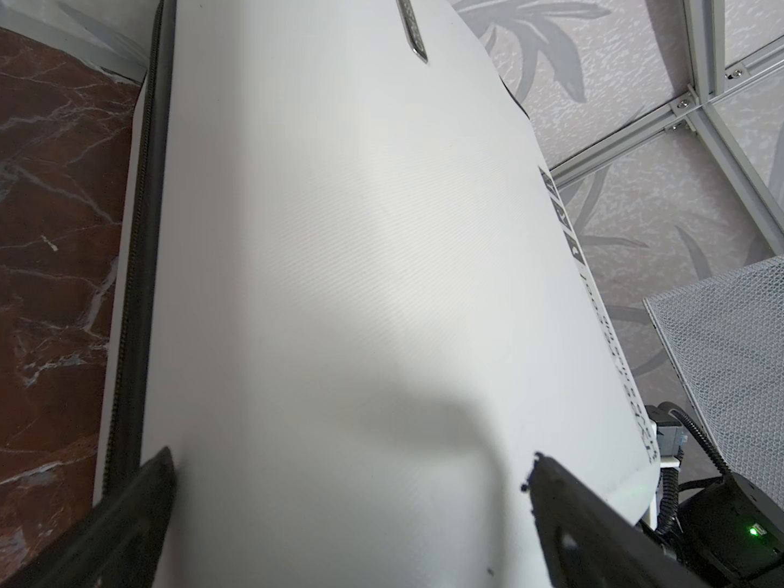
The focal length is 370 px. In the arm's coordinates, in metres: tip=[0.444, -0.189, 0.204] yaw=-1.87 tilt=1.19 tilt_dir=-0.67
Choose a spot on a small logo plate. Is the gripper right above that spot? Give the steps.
Small logo plate: pixel (408, 21)
Going straight down, the gripper lands at: (348, 481)
Error right in the image ≈ 0.011 m
Error up in the image ≈ 0.188 m
Image right, in the arm's axes = (cos(yaw), sin(yaw)) = (cos(-1.87), sin(-1.87)) = (-0.295, -0.956)
Image up, in the arm's axes = (-sin(yaw), cos(yaw)) = (0.956, -0.295)
Move = error right × image right + error up × image up = 0.011 × (-0.295, -0.956) + 0.188 × (0.956, -0.295) = (0.176, -0.066) m
New position = tip + move = (0.444, -0.189) + (0.176, -0.066) = (0.620, -0.255) m
Length of the move = √(0.176² + (-0.066)²) = 0.188 m
Lined up (within 0.02 m)? 0.188 ≥ 0.02, so no
